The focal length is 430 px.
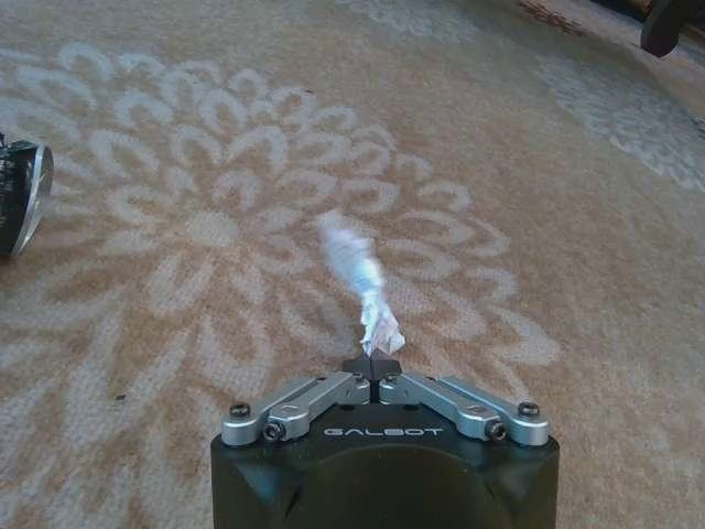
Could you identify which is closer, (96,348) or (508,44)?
(96,348)

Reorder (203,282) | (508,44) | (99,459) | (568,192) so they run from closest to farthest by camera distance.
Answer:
(99,459) → (203,282) → (568,192) → (508,44)

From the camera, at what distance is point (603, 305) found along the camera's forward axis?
33.0cm

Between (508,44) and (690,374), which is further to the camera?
(508,44)

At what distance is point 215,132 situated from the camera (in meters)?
0.33

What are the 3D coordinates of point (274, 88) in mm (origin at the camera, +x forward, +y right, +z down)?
(400, -67, -166)

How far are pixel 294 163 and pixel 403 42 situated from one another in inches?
14.81

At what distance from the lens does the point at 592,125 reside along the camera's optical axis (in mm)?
611

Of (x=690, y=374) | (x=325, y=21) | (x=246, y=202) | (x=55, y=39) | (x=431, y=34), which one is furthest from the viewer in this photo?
(x=431, y=34)

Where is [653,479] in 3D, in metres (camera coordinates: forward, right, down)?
(0.237, 0.170, 0.118)

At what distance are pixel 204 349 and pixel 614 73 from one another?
1.01 meters

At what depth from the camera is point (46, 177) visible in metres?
0.20

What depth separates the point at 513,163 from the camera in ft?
1.47

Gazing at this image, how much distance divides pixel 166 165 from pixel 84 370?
0.15m

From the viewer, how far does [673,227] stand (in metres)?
0.47

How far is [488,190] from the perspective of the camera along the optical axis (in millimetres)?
394

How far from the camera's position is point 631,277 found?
371 mm

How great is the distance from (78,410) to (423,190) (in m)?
0.28

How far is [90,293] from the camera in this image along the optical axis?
210mm

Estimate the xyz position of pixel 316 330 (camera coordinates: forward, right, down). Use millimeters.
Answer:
(235, -16, 34)

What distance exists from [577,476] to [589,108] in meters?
0.62

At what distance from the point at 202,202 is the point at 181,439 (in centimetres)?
15.0
